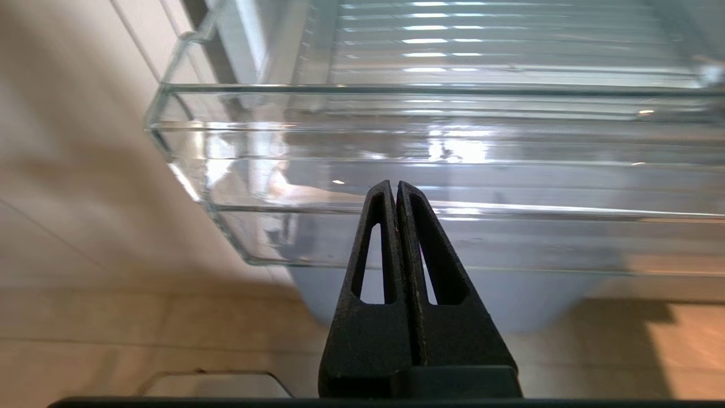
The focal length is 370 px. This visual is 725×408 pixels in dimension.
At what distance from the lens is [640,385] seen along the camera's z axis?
919mm

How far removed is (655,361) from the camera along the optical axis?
944mm

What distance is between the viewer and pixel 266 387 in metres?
0.783

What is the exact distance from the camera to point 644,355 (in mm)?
953

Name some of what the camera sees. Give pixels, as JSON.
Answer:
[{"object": "fridge drawer", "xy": [453, 141]}]

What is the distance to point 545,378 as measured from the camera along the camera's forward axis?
0.948m

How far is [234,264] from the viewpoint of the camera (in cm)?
88.6

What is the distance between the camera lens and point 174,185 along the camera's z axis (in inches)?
24.39

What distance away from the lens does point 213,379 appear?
81.9 centimetres

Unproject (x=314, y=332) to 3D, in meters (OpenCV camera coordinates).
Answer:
(-0.142, 0.363, 1.045)

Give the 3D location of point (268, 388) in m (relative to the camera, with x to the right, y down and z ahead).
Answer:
(-0.205, 0.394, 0.782)
